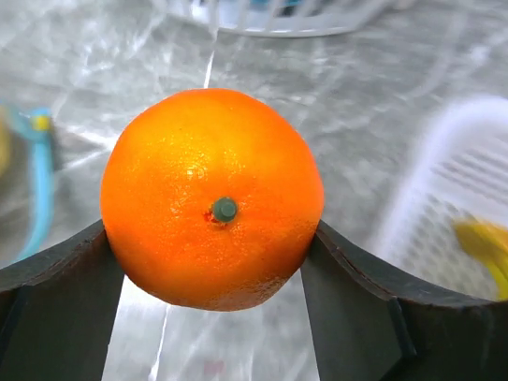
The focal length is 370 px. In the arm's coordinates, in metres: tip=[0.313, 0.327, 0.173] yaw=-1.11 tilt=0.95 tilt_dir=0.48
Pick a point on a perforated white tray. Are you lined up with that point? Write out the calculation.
Perforated white tray: pixel (463, 177)
Where the gripper would land, going straight down: (212, 221)
Gap right in the picture: about 0.190 m
Gap up in the picture: about 0.028 m
Picture right, in the arm's axes = (cos(yaw), sin(yaw)) = (cos(-1.11), sin(-1.11)) = (0.445, -0.896)
Picture up, in the arm's axes = (-sin(yaw), cos(yaw)) = (0.896, 0.445)
Move = gap right * picture right + gap up * picture up = 0.190 * (0.445, -0.896) + 0.028 * (0.896, 0.445) = (0.110, -0.158) m
Goal = tip + move = (0.313, 0.327) + (0.110, -0.158) = (0.423, 0.169) m
Length of the move = sqrt(0.110^2 + (-0.158)^2) = 0.193 m
Lined up (within 0.02 m)? 0.193 >= 0.02, so no
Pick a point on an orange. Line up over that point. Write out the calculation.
Orange: pixel (211, 189)
Where the gripper would land, going straight down: (212, 221)
Gap right in the picture: about 0.002 m
Gap up in the picture: about 0.011 m
Picture right, in the arm's axes = (cos(yaw), sin(yaw)) = (cos(-1.11), sin(-1.11)) = (0.445, -0.896)
Picture up, in the arm's axes = (-sin(yaw), cos(yaw)) = (0.896, 0.445)
Move = gap right * picture right + gap up * picture up = 0.002 * (0.445, -0.896) + 0.011 * (0.896, 0.445) = (0.011, 0.003) m
Goal = tip + move = (0.313, 0.327) + (0.011, 0.003) = (0.324, 0.330) m
Length of the move = sqrt(0.011^2 + 0.003^2) = 0.011 m
Lined up to begin with (within 0.02 m)? 0.011 < 0.02, so yes
